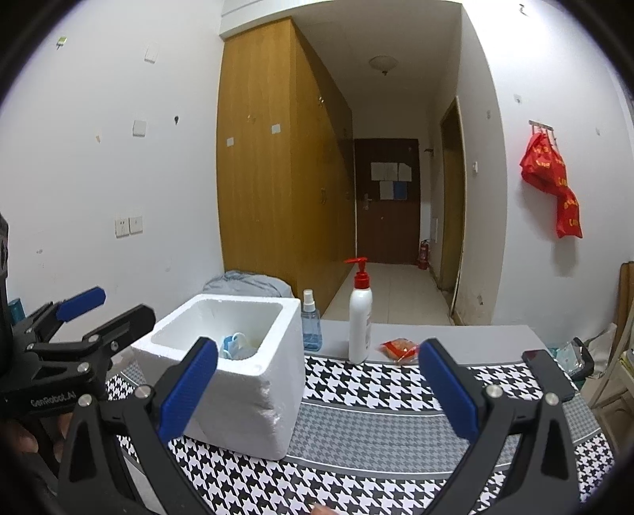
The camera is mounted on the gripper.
Input: Report the point-to-point distance between pixel (453, 282) and pixel (488, 350).
a) 8.1 ft b) 5.3 ft
Output: a
Input: Report the point-to-point distance between pixel (450, 241) and pixel (409, 266).
a) 2.1 ft b) 7.4 ft c) 13.8 ft d) 4.0 ft
Output: d
Input: Report the point-to-point distance between pixel (285, 146) and pixel (134, 386).
a) 6.7 ft b) 3.3 ft c) 4.7 ft d) 9.6 ft
Output: c
Input: How far does pixel (134, 386) lie from the point of view of this shot?
a) 1.9 ft b) 1.1 ft
Output: b
